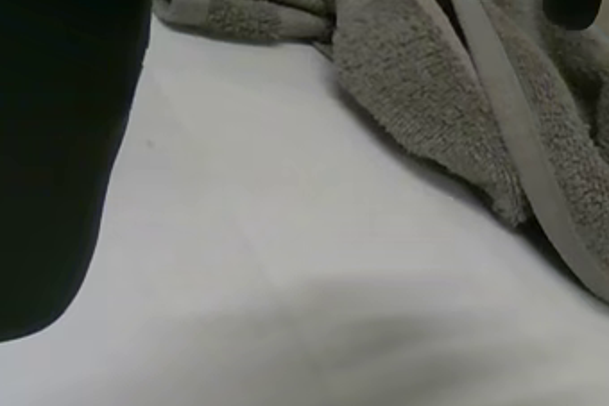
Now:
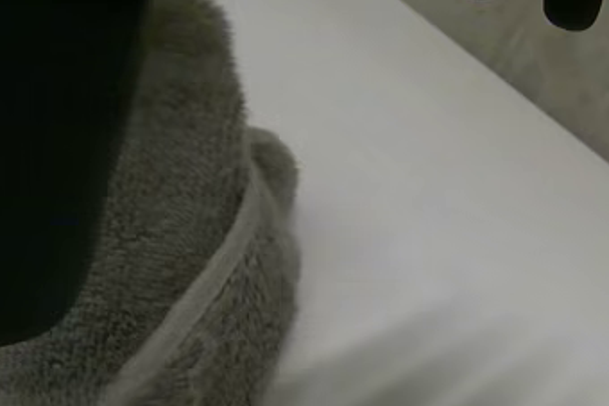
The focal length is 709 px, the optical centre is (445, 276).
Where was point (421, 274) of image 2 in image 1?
out of view
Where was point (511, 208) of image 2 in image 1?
out of view
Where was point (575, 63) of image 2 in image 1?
out of view
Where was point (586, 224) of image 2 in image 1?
out of view
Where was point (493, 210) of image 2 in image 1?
out of view
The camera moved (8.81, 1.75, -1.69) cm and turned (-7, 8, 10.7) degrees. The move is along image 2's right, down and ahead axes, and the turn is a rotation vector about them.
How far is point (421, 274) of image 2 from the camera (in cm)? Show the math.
Same point in image 1: out of view, so can't triangulate
Estimated depth ≈ 35.6 cm
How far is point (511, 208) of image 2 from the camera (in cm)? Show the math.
Same point in image 1: out of view, so can't triangulate
Estimated depth ≈ 46.8 cm
